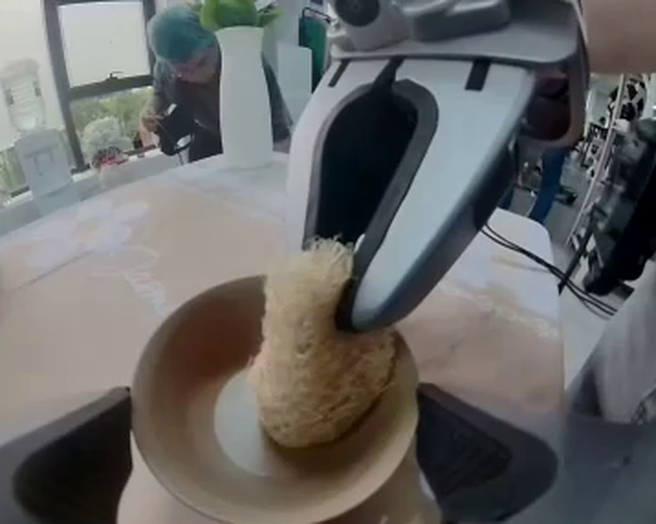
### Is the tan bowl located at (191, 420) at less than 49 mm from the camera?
no

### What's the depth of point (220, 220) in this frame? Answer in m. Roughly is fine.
Estimated at 0.29 m.

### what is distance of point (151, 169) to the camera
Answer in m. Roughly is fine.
Its depth is about 1.93 m.

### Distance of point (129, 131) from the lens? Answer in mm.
Maybe 1892 mm.

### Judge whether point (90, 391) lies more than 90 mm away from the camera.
yes

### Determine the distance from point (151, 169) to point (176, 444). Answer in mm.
Around 2468 mm.

